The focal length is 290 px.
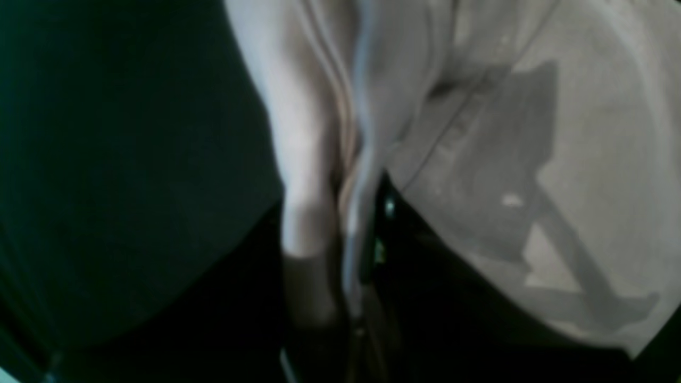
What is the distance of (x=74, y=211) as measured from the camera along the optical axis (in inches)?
6.42
